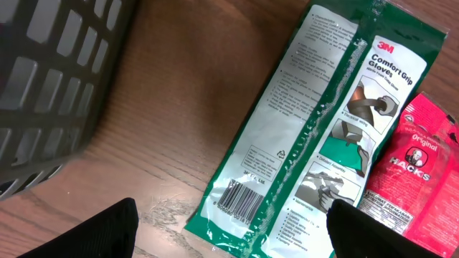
If someone blew on the green glove package from the side facing away from the middle of the photo, which way would it drift in the image, left or right?
A: right B: left
Answer: B
If you swept your gaze across the photo from one side edge to the other, which edge, right or left, should you start from to reach the green glove package as early as possible?
A: right B: left
Answer: A
Is the red snack bag at <410, 201> closer to the right or left edge of the photo?
A: right B: left
Answer: A
